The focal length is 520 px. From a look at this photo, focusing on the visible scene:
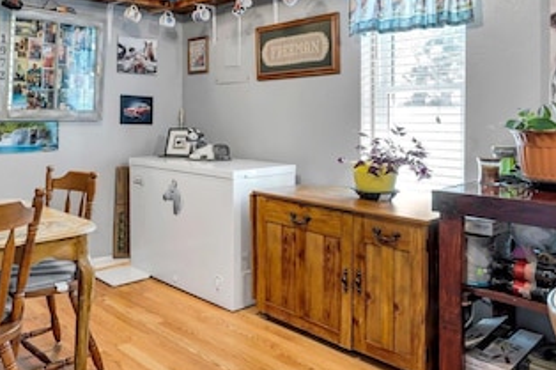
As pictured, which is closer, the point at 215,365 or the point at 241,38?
the point at 215,365

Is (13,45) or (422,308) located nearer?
(422,308)

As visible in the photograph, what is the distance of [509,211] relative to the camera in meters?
2.22

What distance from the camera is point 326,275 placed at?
9.55 ft

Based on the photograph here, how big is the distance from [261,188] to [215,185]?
0.30 meters

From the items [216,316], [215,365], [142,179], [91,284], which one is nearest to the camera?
[91,284]

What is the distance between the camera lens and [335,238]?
2849mm

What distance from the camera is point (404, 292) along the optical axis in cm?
260

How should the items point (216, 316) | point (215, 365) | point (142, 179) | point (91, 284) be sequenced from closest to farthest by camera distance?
point (91, 284), point (215, 365), point (216, 316), point (142, 179)

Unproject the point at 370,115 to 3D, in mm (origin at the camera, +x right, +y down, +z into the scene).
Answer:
(555, -444, 3346)

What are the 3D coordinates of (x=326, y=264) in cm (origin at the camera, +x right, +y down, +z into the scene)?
(23, 41, 290)

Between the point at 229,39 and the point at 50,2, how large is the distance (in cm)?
140

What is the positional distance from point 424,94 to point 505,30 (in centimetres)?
55

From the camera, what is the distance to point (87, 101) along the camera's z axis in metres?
3.79

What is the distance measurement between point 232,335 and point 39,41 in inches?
95.0

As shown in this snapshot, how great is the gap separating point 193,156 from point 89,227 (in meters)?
1.74

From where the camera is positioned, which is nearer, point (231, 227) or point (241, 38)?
point (231, 227)

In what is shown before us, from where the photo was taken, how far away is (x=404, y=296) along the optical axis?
2.61 m

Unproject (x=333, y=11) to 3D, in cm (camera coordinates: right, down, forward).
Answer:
(35, -114, 338)

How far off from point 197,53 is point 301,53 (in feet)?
3.68

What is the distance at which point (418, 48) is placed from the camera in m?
3.12

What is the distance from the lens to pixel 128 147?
415 cm

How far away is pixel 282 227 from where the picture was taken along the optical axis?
3090 millimetres
